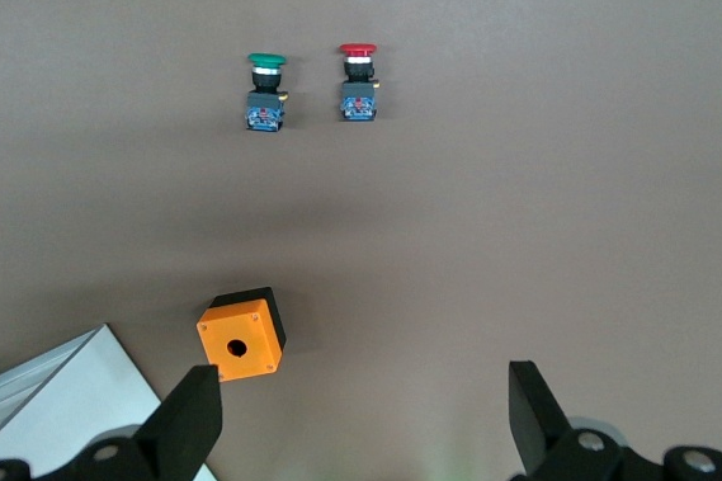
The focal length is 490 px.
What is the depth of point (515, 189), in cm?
56.7
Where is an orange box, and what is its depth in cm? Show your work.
Position in the image: (240, 330)
Opposite edges: (234, 294), (249, 376)
Apparent size = √((249 − 234)² + (376 − 294)²) = 83 px
Physical size ≈ 9.6 cm
Depth = focal length × physical size ÷ apparent size = 490 × 9.6 ÷ 83 = 56.7 cm
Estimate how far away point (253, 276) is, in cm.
58.9
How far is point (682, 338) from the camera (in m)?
0.627
